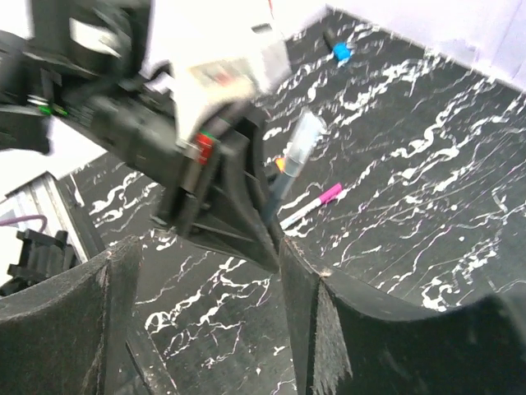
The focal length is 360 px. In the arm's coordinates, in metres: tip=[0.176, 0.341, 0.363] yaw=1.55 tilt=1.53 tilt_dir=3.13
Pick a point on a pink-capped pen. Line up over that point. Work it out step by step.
Pink-capped pen: pixel (327, 197)
Going straight down, the gripper lands at: (287, 391)
Gap right in the image ≈ 0.092 m
Gap up in the image ≈ 0.258 m
Image right, in the arm's axes = (cos(yaw), sin(yaw)) = (cos(1.55), sin(1.55)) = (0.021, 1.000)
Image up, in the arm's axes = (-sin(yaw), cos(yaw)) = (-1.000, 0.021)
Move = gap right × image right + gap up × image up = 0.092 × (0.021, 1.000) + 0.258 × (-1.000, 0.021) = (-0.256, 0.097) m
Target = tip + move = (0.176, 0.341) + (-0.256, 0.097) = (-0.080, 0.438) m
Length of the move = √((-0.256)² + 0.097²) = 0.274 m
Lined up already (within 0.02 m)? 0.274 ≥ 0.02, so no
